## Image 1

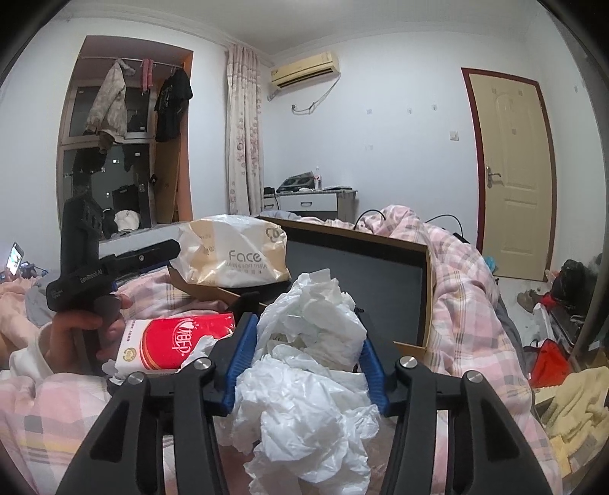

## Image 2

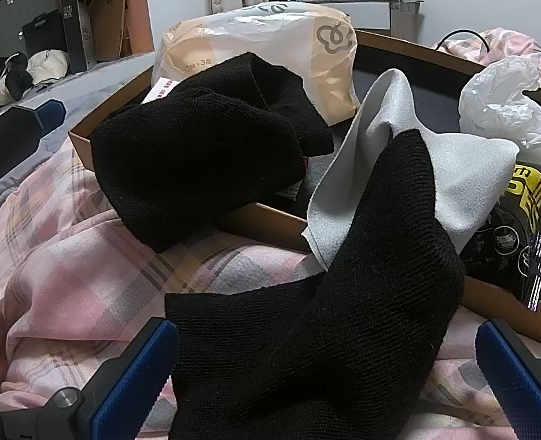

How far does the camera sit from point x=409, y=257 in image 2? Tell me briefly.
Close to 8.7 cm.
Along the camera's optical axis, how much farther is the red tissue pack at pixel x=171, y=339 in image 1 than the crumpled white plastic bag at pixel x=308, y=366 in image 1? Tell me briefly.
About 3.0 cm further away.
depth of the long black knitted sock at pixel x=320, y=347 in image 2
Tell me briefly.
8.8 cm or so.
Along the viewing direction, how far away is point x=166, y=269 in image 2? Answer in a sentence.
It's 15.3 cm away.
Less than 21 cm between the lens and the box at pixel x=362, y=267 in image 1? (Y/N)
N
